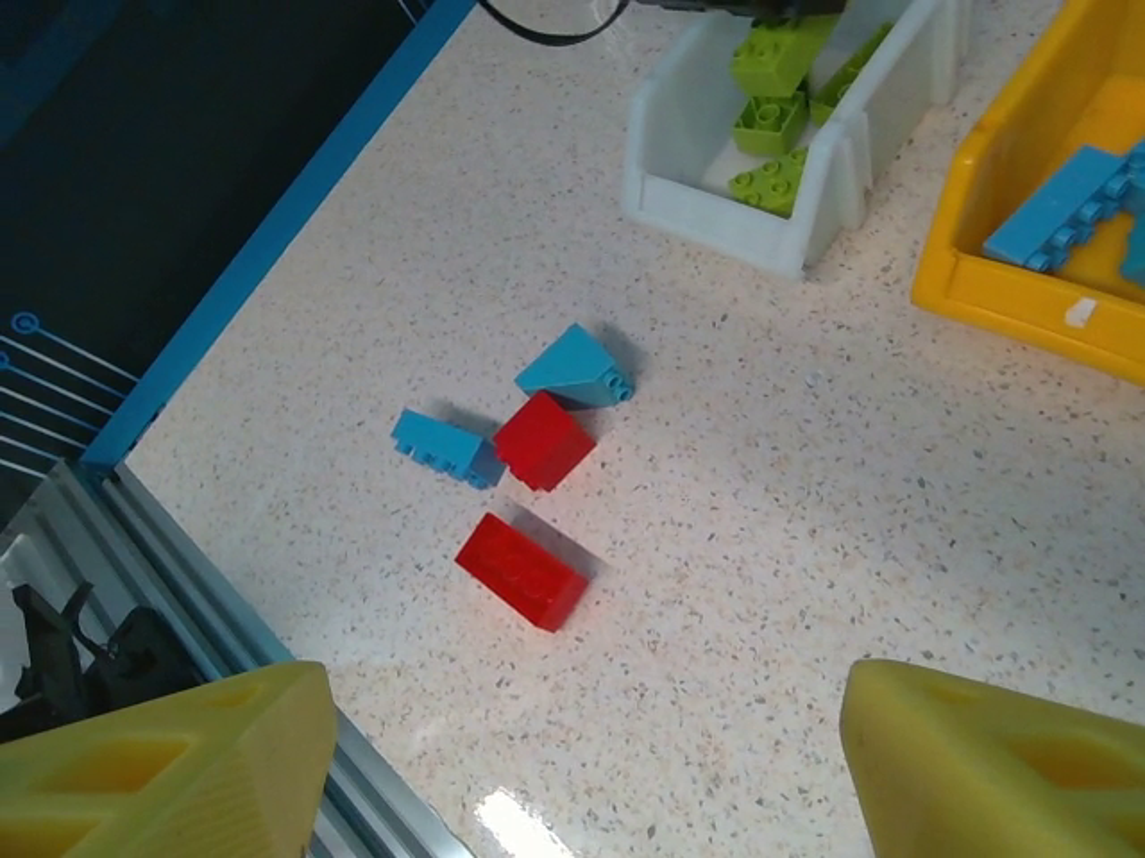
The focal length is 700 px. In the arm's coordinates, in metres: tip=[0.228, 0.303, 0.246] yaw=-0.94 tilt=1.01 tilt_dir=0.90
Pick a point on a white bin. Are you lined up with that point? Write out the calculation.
White bin: pixel (682, 159)
Spot straight below the gripper: (812, 771)
Offset right in the image ~ -0.016 m
Offset up in the image ~ 0.324 m
Image right, in the arm's axes = (cos(yaw), sin(yaw)) = (cos(-0.94), sin(-0.94)) = (0.590, -0.808)
Image up, in the arm's axes = (-sin(yaw), cos(yaw)) = (0.808, 0.590)
Move = offset right * image right + offset up * image up = -0.016 * (0.590, -0.808) + 0.324 * (0.808, 0.590) = (0.252, 0.204) m
Goal = tip + move = (0.228, 0.303) + (0.252, 0.204) = (0.480, 0.507) m
Length of the move = sqrt(0.252**2 + 0.204**2) = 0.324 m
Lined up (within 0.02 m)? 0.324 >= 0.02, so no
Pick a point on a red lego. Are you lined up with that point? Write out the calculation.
Red lego: pixel (542, 588)
Spot straight below the gripper: (812, 771)
Offset right in the image ~ -0.110 m
Offset up in the image ~ 0.083 m
Image right, in the arm's axes = (cos(yaw), sin(yaw)) = (cos(-0.94), sin(-0.94)) = (0.590, -0.808)
Image up, in the arm's axes = (-sin(yaw), cos(yaw)) = (0.808, 0.590)
Move = offset right * image right + offset up * image up = -0.110 * (0.590, -0.808) + 0.083 * (0.808, 0.590) = (0.002, 0.138) m
Goal = tip + move = (0.228, 0.303) + (0.002, 0.138) = (0.230, 0.441) m
Length of the move = sqrt(0.002**2 + 0.138**2) = 0.138 m
Lined up (within 0.02 m)? 0.138 >= 0.02, so no
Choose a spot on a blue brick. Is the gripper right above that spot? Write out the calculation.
Blue brick: pixel (439, 445)
Spot straight below the gripper: (812, 771)
Offset right in the image ~ -0.170 m
Offset up in the image ~ 0.169 m
Image right, in the arm's axes = (cos(yaw), sin(yaw)) = (cos(-0.94), sin(-0.94)) = (0.590, -0.808)
Image up, in the arm's axes = (-sin(yaw), cos(yaw)) = (0.808, 0.590)
Move = offset right * image right + offset up * image up = -0.170 * (0.590, -0.808) + 0.169 * (0.808, 0.590) = (0.036, 0.237) m
Goal = tip + move = (0.228, 0.303) + (0.036, 0.237) = (0.264, 0.540) m
Length of the move = sqrt(0.036**2 + 0.237**2) = 0.240 m
Lined up (within 0.02 m)? 0.240 >= 0.02, so no
